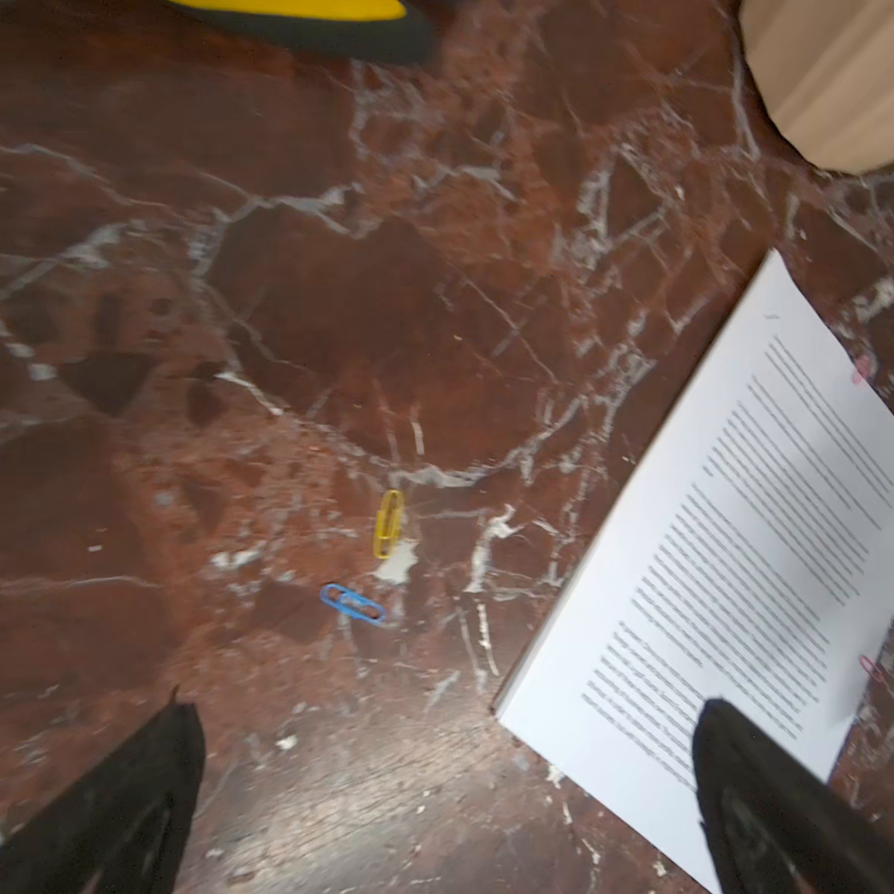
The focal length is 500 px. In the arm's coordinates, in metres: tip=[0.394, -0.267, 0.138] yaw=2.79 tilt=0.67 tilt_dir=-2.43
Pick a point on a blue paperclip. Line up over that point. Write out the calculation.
Blue paperclip: pixel (339, 597)
Spot straight below the gripper: (337, 606)
Gap right in the picture ≈ 0.001 m
Gap up in the picture ≈ 0.004 m
Picture right, in the arm's axes = (cos(yaw), sin(yaw)) = (cos(2.79), sin(2.79)) = (-0.939, 0.344)
Picture up, in the arm's axes = (-sin(yaw), cos(yaw)) = (-0.344, -0.939)
Move = gap right × picture right + gap up × picture up = 0.001 × (-0.939, 0.344) + 0.004 × (-0.344, -0.939) = (-0.002, -0.003) m
Target = tip + move = (0.394, -0.267) + (-0.002, -0.003) = (0.392, -0.270) m
Length of the move = √((-0.002)² + (-0.003)²) = 0.004 m
Lined up to begin with (within 0.02 m)? 0.004 < 0.02, so yes
